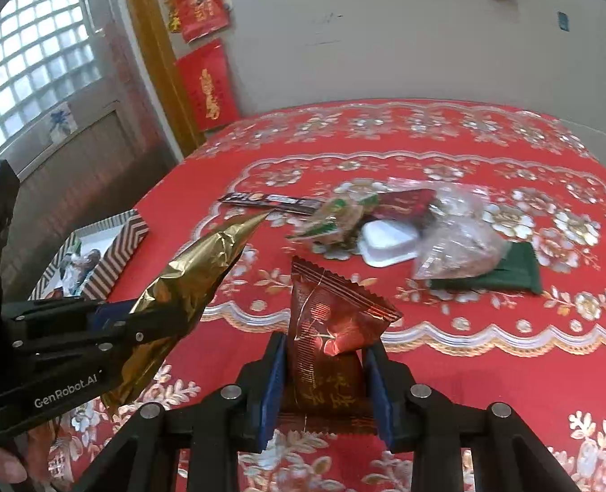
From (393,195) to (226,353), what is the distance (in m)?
0.18

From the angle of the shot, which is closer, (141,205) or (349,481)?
(349,481)

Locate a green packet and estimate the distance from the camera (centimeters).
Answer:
[496,278], 16.6 centimeters

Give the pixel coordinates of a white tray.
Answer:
(388, 240)

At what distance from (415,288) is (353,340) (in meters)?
0.12

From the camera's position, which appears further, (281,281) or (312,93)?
(312,93)

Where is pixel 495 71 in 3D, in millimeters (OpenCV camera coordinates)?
(418, -410, 417)

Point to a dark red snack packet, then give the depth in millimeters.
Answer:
[334,323], 97 millimeters

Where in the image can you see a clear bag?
(460, 238)

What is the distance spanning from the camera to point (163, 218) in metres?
0.38

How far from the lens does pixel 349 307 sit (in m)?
0.10

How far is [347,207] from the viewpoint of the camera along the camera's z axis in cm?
21.9

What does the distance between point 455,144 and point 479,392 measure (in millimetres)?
346

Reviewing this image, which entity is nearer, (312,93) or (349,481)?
(349,481)

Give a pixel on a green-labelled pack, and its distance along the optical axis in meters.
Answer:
(334, 220), 0.216 meters

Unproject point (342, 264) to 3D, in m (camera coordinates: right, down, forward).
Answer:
(0.033, 0.015, 0.226)

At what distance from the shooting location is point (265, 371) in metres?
0.08

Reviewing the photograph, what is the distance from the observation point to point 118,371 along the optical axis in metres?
0.10

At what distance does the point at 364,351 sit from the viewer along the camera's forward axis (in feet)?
0.33

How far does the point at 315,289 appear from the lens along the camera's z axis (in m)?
0.11

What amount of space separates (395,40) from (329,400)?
2.202 ft

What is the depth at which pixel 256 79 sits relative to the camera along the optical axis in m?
0.64
